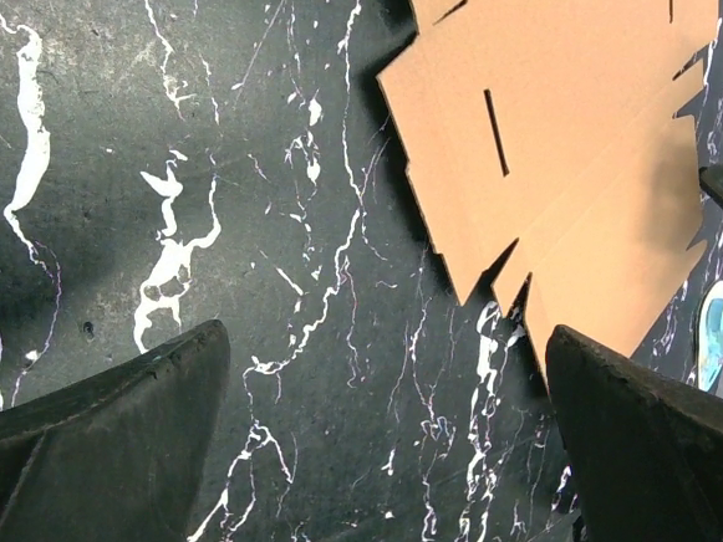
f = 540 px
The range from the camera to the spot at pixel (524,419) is 37 cm.
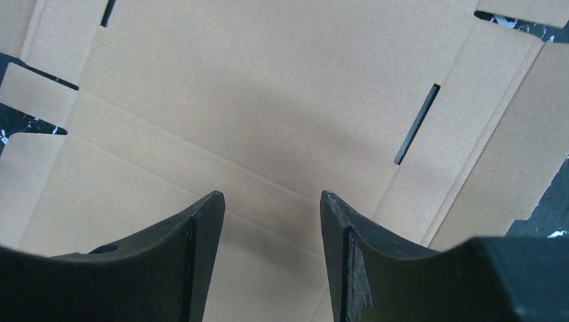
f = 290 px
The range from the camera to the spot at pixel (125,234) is 19 cm.
